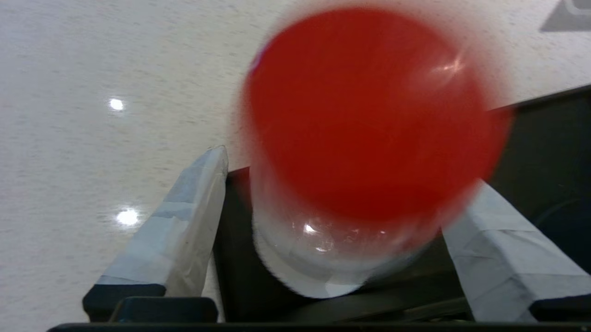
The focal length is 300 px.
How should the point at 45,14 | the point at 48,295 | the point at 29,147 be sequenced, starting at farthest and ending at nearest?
1. the point at 45,14
2. the point at 29,147
3. the point at 48,295

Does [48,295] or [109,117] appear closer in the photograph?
[48,295]

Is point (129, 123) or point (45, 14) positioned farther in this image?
point (45, 14)

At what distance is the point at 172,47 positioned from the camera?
0.31 metres

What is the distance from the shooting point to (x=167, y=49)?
0.31 metres

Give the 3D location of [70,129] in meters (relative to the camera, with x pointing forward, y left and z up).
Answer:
(0.282, 0.211, 0.042)

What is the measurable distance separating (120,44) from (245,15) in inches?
5.25

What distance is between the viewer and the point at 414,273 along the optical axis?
23.1cm

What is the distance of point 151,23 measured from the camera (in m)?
0.32

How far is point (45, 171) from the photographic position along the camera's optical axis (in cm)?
26.9

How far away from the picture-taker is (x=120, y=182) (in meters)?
0.27

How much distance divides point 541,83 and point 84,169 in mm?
438

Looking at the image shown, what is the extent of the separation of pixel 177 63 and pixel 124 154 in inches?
4.09

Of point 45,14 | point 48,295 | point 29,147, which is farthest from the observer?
point 45,14

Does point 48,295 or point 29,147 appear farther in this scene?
point 29,147

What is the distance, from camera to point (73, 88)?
0.29 metres

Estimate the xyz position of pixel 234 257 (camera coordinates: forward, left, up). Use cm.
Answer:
(24.0, 4.8, -6.7)

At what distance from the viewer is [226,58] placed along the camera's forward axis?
0.993 feet

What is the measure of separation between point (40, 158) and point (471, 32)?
438 mm

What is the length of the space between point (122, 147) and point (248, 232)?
5.68 inches

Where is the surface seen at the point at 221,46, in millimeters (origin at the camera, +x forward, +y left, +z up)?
(307, 75, 129)

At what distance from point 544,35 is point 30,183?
517 mm

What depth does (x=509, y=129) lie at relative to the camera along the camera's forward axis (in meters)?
0.27
